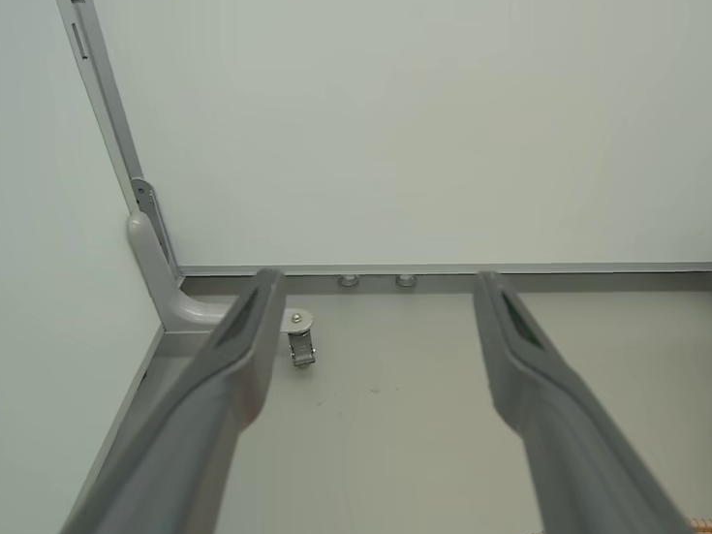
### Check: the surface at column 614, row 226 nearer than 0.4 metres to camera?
No.

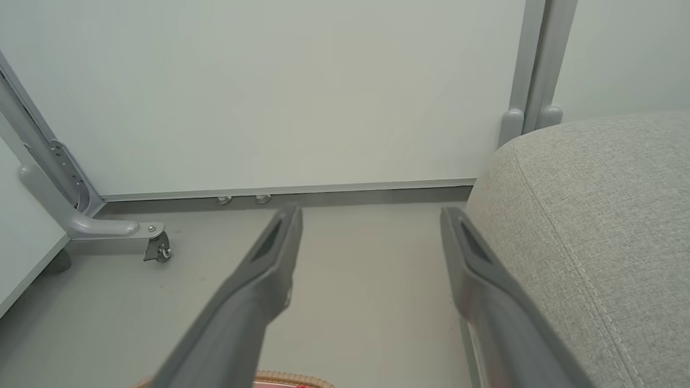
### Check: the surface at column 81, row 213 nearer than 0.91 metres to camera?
Yes.

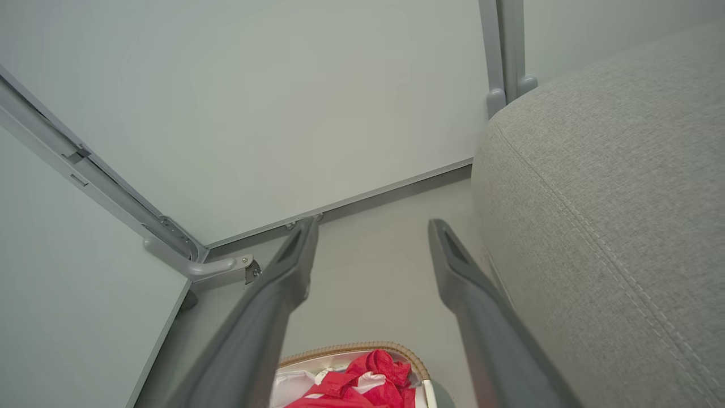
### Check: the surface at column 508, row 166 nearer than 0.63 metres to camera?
Yes.

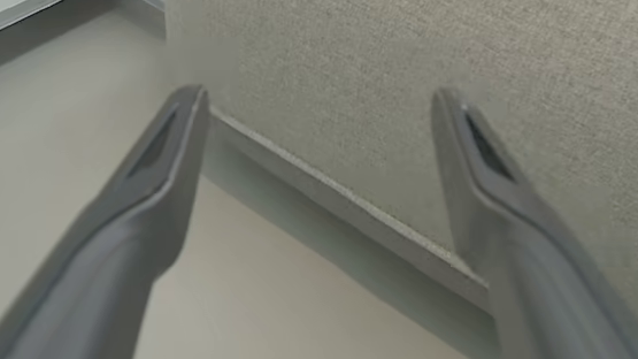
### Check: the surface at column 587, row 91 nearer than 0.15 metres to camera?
No.

